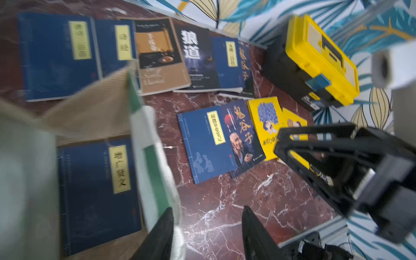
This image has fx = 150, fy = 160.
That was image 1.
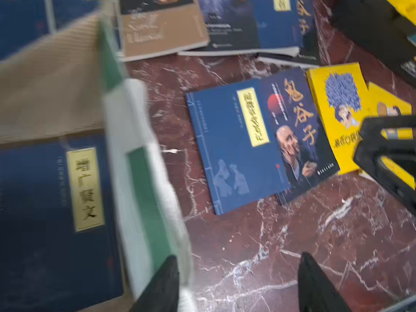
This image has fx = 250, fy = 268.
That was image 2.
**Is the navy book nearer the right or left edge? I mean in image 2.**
left

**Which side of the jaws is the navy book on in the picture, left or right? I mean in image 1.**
left

